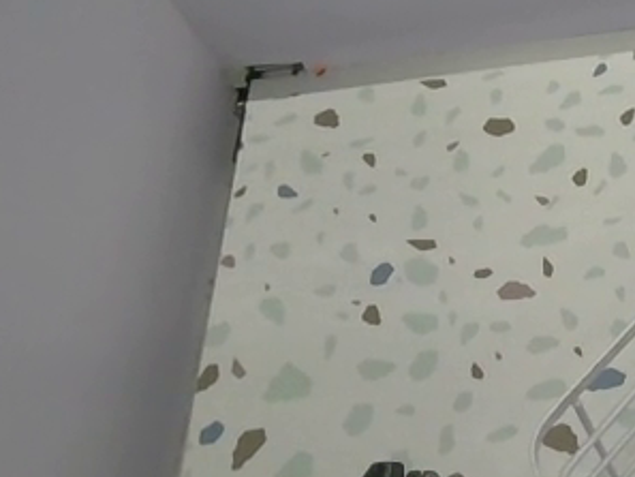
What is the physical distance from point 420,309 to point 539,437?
107 mm

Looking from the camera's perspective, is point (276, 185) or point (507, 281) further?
point (276, 185)

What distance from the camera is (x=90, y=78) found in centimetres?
49.2

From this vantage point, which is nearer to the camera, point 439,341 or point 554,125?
point 439,341

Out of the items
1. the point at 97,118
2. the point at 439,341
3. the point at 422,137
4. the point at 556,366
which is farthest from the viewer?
the point at 422,137

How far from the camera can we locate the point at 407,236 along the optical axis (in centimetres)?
49.4

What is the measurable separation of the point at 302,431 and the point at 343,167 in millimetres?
173

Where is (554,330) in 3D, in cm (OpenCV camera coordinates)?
(12.5, 4.8, 42.8)

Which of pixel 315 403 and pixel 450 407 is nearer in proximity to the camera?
pixel 450 407

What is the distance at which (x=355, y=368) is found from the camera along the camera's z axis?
46.1 cm

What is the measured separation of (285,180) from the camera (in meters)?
0.551

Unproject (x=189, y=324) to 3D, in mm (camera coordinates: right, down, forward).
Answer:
(-77, 53, 523)

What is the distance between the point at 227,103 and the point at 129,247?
15.9cm

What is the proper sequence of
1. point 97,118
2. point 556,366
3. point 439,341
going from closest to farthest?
point 556,366
point 439,341
point 97,118

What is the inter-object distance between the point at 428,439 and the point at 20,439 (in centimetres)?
19.6

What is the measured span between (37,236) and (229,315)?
122 millimetres

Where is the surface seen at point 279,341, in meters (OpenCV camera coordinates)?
(-0.022, 0.060, 0.489)

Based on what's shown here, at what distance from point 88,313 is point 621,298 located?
0.282 m

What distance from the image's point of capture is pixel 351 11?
1.876ft

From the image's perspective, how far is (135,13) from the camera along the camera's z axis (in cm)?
54.3

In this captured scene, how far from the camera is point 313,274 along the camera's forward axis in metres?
0.504

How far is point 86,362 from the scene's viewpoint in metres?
0.456

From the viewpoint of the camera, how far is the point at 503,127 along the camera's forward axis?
1.673 ft
